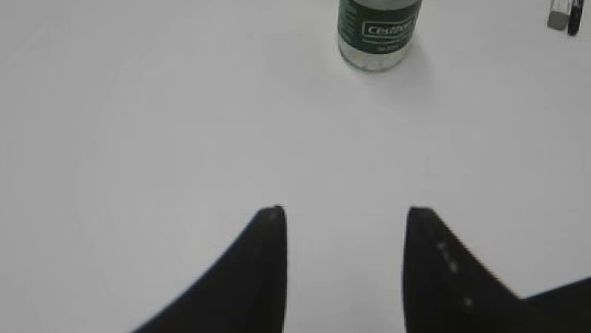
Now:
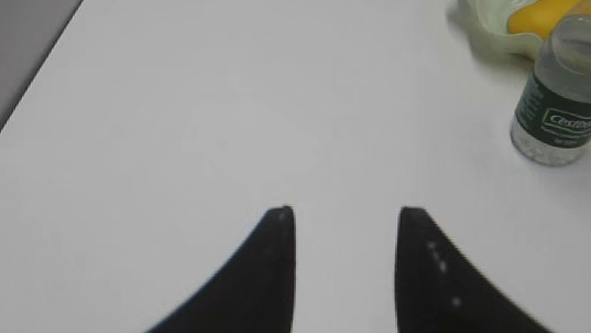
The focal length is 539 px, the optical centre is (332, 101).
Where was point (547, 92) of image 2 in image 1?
[358, 6]
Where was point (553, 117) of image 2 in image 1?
[370, 29]
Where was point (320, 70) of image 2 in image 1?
[122, 26]
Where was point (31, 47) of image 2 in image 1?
out of view
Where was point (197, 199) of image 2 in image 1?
[13, 222]
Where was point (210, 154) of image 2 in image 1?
[15, 165]
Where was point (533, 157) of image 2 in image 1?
[363, 66]
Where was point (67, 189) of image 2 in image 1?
out of view
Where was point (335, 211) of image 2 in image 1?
[175, 186]
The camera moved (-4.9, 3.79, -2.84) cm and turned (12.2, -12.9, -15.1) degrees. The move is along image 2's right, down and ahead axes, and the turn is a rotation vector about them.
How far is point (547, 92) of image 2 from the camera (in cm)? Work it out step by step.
Same point in image 1: (358, 6)
Lens distortion: small
Without the rotation = (358, 6) rotated by (-12.2, 12.9, 15.1) degrees = (491, 146)
Shift in x = 491 - 547 = -56 px
Pixels from centre = 491 - 332 = 159 px
Depth = (focal length * move right - pixels from centre * move ahead) / shift = (539 * (-4.9) - 159 * (-2.84)) / (-56) = (-2641.1 - (-451.56)) / (-56) = -2189.54 / (-56) = 39.1 cm
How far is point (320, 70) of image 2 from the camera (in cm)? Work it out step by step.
Same point in image 1: (122, 26)
Lens distortion: small
Without the rotation = (122, 26) rotated by (-12.2, 12.9, 15.1) degrees = (264, 108)
Shift in x = 264 - 320 = -56 px
Pixels from centre = 264 - 332 = -68 px
Depth = (focal length * move right - pixels from centre * move ahead) / shift = (539 * (-4.9) - (-68) * (-2.84)) / (-56) = (-2641.1 - 193.12) / (-56) = -2834.22 / (-56) = 50.6 cm
